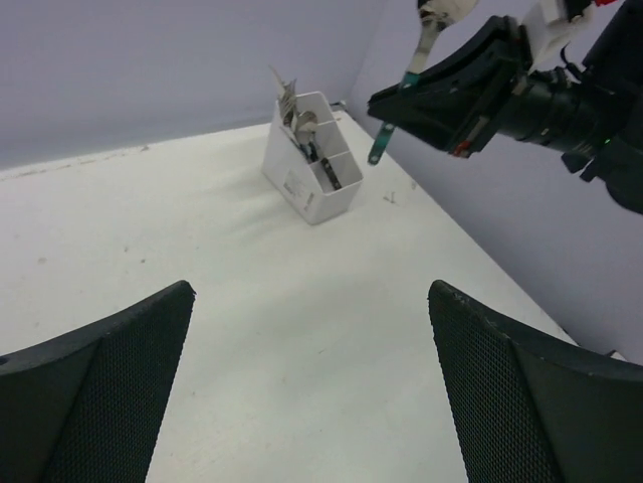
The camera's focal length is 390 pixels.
depth at the surface at (33, 85)	50.2 centimetres
depth at the surface at (73, 418)	8.4 centimetres
distance between the surface at (33, 85) and the surface at (73, 418)	58.3 centimetres
the surface at (66, 448) observed depth	8.2 centimetres
